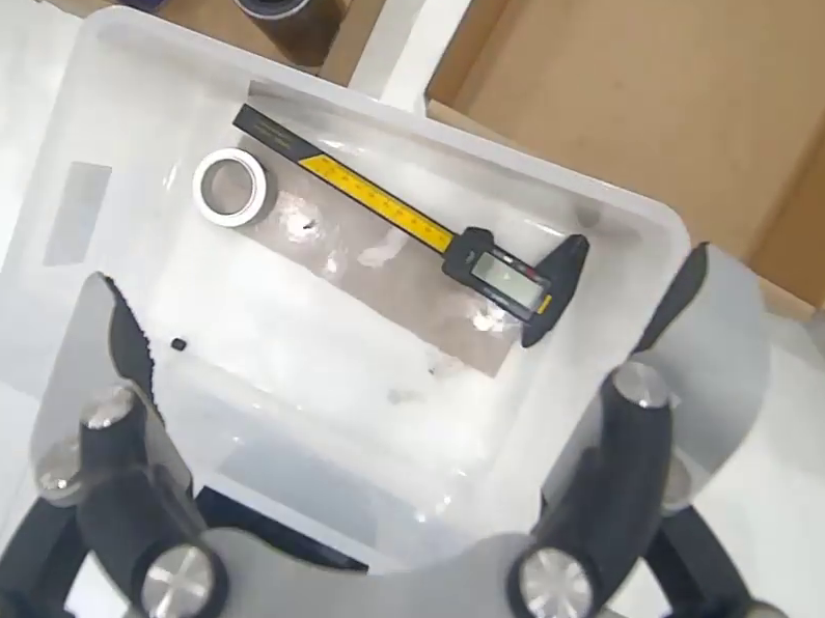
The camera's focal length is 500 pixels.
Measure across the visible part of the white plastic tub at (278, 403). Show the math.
Actual size ~ 19.7 cm
Edges: (250, 504), (395, 111)
Size in pixels = sqrt((395 - 250)**2 + (504 - 111)**2) = 419 px
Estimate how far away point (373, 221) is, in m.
0.31
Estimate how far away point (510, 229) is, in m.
0.30
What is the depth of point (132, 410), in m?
0.08
